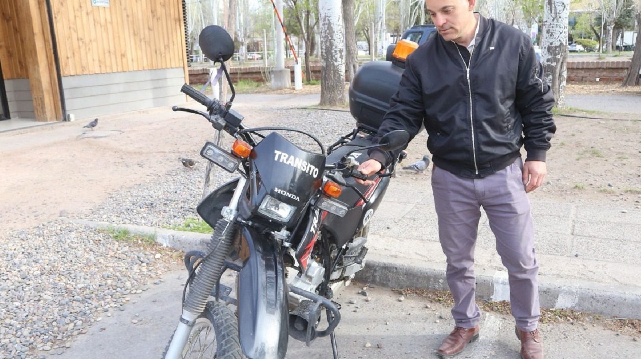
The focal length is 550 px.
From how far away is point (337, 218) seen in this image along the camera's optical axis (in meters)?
2.80

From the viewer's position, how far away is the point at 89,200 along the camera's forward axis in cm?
557

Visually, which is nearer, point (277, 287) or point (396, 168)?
point (277, 287)

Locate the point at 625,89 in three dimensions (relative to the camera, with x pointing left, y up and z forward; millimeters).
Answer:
(-8230, 2420, 14855)

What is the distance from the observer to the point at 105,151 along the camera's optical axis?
313 inches

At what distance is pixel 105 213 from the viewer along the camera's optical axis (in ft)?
16.9

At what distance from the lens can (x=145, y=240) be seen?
4.57m

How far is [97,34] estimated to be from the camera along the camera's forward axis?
10.8 m

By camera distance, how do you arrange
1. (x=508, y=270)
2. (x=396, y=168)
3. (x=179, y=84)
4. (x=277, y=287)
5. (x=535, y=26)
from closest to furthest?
(x=277, y=287) → (x=508, y=270) → (x=396, y=168) → (x=179, y=84) → (x=535, y=26)

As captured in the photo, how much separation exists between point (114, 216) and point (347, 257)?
9.34ft

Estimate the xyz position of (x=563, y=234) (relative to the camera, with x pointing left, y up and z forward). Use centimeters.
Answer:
(-193, -44, 436)

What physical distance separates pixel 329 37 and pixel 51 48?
5399mm

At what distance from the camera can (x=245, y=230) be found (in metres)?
2.21

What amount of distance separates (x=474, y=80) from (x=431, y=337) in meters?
1.52

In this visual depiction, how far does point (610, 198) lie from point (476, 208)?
307 centimetres

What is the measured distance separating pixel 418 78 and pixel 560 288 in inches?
65.0

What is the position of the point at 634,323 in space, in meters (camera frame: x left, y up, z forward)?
(-1.84, -0.84, 3.21)

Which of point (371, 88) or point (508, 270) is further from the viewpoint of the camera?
point (371, 88)

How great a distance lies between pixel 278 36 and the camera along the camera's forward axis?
68.3 feet

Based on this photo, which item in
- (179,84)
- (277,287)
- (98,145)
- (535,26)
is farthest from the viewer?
(535,26)

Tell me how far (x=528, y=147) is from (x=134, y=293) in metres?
2.73

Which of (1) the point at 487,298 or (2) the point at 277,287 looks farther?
(1) the point at 487,298

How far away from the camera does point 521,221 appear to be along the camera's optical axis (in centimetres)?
274
